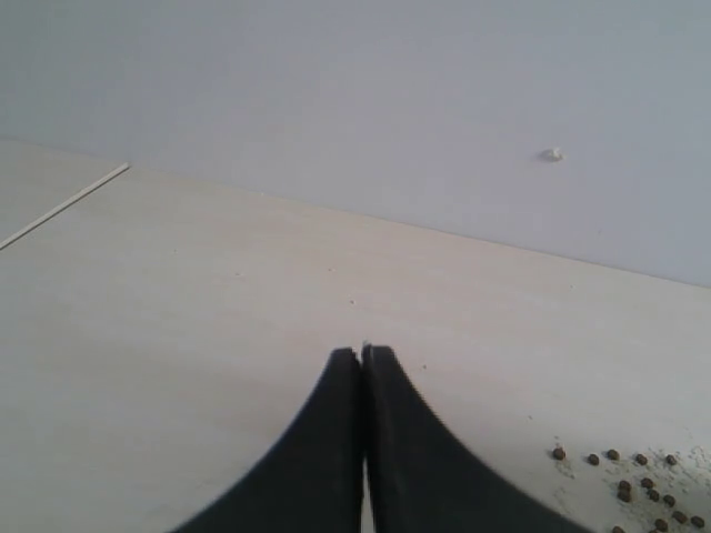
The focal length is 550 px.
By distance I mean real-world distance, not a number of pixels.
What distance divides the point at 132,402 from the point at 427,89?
0.437 metres

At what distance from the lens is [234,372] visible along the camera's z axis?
0.413 m

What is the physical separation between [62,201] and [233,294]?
251 mm

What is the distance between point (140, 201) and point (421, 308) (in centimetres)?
35.0

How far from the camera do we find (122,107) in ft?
2.223

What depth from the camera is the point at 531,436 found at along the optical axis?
40.4cm

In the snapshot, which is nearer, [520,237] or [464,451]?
[464,451]

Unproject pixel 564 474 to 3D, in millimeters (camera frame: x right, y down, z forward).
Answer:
(144, 159, 378)

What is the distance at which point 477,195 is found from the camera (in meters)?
0.671

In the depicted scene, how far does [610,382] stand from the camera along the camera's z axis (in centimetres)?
47.8

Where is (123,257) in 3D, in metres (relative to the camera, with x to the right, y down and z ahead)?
(-0.221, 0.015, 0.530)

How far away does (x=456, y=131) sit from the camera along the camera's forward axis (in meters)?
0.634

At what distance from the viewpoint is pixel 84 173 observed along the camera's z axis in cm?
68.0

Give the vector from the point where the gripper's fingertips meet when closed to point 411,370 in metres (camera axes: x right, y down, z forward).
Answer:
(0.046, 0.073, 0.329)

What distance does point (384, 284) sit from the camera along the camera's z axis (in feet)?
1.839

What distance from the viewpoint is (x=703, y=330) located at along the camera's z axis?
0.586 metres

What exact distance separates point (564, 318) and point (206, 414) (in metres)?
0.369

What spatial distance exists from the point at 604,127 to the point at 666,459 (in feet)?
1.159

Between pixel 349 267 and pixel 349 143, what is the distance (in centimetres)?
16.5

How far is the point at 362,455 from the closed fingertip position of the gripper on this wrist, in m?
0.022

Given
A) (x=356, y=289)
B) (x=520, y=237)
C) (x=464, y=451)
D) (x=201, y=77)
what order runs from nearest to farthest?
(x=464, y=451) → (x=356, y=289) → (x=201, y=77) → (x=520, y=237)

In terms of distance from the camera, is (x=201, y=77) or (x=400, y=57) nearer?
(x=400, y=57)

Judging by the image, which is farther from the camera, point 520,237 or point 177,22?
point 520,237

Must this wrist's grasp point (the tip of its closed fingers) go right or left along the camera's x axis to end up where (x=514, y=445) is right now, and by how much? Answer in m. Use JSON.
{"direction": "right", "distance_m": 0.113}

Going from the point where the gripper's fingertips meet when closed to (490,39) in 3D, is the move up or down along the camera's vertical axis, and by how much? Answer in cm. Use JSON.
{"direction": "up", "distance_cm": 24.5}

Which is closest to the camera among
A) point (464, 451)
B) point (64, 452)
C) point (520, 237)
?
point (464, 451)

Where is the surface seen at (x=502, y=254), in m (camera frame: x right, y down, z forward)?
(0.183, 0.016, 0.671)
